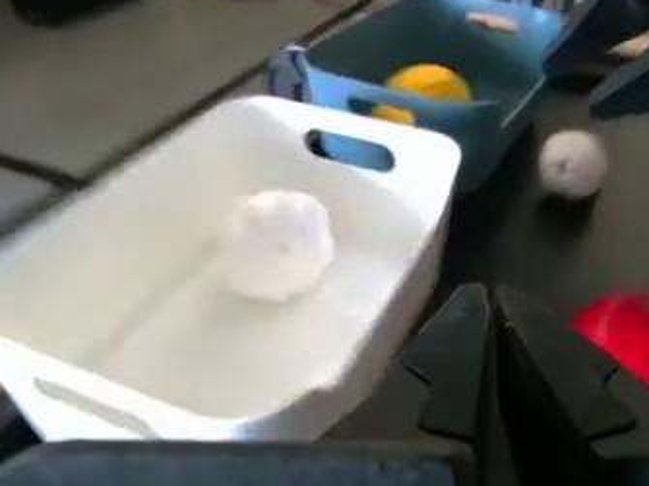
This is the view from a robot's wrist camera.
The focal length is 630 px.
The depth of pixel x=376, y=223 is 34.5 centimeters.
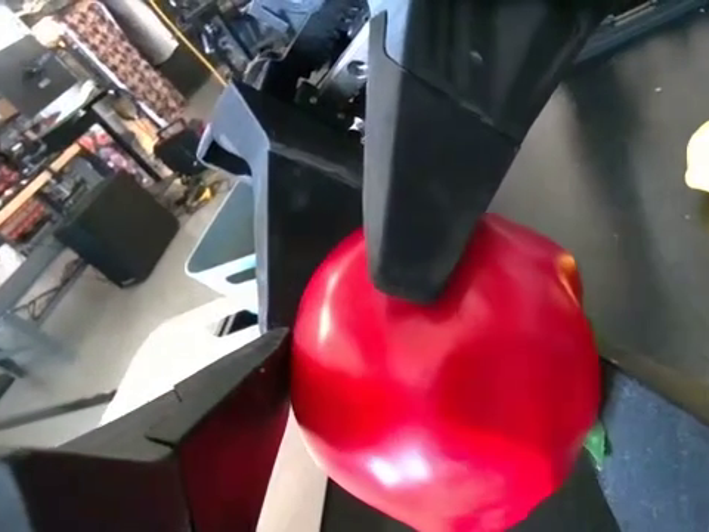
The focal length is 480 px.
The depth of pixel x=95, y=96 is 382.2 centimeters.
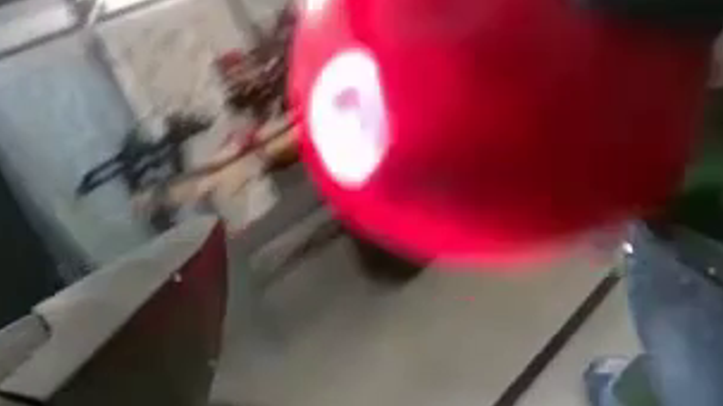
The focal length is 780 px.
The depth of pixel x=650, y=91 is 10.2 centimeters.
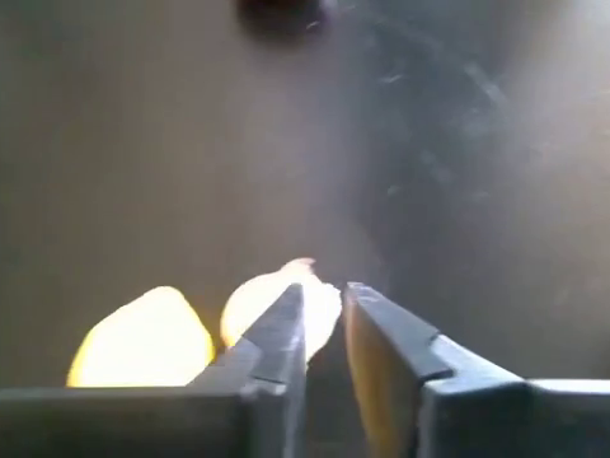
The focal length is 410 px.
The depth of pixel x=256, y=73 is 21.8 centimeters.
